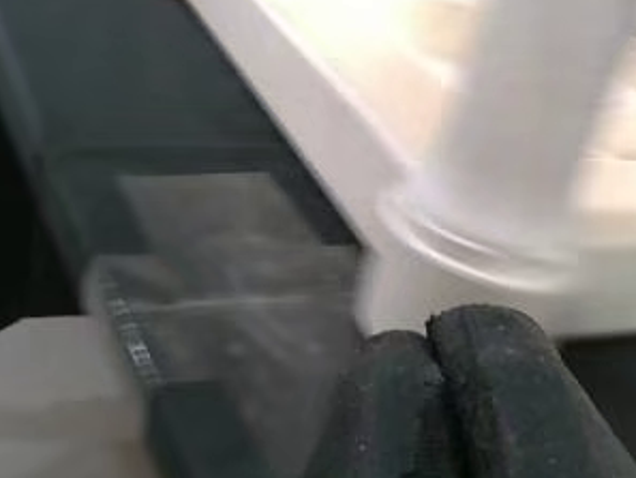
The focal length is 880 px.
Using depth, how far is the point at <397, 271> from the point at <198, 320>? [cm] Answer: 5.1 cm
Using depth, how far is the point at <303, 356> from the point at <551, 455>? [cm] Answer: 14.7 cm
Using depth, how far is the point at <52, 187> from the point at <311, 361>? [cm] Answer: 10.8 cm
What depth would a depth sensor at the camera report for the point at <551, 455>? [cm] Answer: 6.6 cm
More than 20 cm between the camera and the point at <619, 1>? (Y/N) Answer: N
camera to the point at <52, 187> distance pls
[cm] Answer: 26.8 cm
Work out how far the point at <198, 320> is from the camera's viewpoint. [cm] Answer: 21.6 cm
